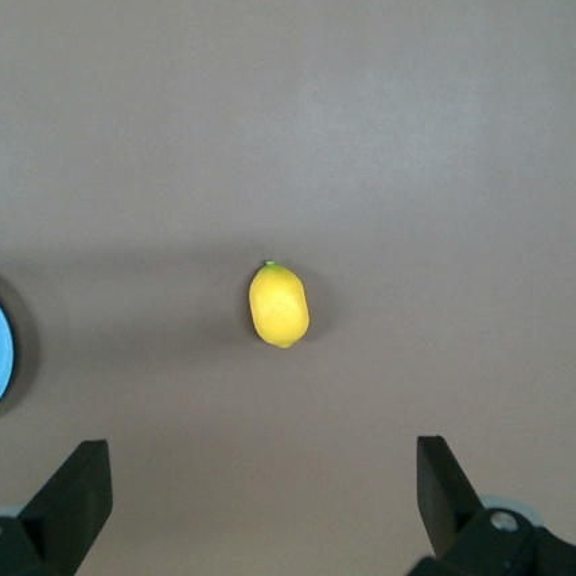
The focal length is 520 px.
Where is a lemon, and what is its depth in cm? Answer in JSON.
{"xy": [276, 292], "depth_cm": 53.1}
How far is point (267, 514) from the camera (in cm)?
62.1
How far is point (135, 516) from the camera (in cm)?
62.0
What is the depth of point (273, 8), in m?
0.544
